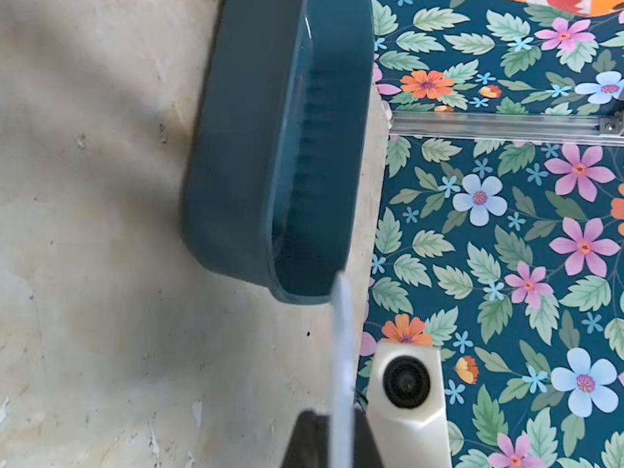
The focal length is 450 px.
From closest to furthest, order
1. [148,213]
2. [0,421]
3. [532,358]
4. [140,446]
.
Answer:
[0,421] → [148,213] → [140,446] → [532,358]

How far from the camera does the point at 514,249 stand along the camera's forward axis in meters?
0.752

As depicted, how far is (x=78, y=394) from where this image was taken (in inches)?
9.01

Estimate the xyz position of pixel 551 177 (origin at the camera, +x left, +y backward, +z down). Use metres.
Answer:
(-0.413, -0.752, -0.092)

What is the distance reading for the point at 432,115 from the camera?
2.665 ft

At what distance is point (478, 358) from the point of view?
2.435ft

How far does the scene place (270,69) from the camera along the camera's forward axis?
24.9 cm

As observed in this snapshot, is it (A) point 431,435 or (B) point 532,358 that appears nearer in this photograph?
(A) point 431,435

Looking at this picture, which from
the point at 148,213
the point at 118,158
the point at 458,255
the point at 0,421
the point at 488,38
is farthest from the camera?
the point at 458,255

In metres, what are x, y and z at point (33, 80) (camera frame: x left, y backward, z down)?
(0.111, -0.182, -0.058)

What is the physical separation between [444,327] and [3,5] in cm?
72.2

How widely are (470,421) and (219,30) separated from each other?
2.196 feet

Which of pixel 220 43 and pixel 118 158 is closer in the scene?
pixel 118 158

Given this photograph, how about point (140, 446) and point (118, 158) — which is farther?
point (140, 446)

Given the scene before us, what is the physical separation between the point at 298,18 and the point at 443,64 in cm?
48.8

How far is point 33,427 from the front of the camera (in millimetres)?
209

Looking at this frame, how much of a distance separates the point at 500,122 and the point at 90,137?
2.389 feet

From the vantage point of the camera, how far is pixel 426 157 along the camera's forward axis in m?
0.832

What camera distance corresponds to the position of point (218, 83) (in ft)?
0.881

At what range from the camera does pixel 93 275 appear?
0.226 metres

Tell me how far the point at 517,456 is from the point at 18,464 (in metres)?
0.693

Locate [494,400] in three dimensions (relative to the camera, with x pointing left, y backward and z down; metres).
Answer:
(-0.286, -0.725, 0.238)

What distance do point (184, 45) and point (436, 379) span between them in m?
0.215
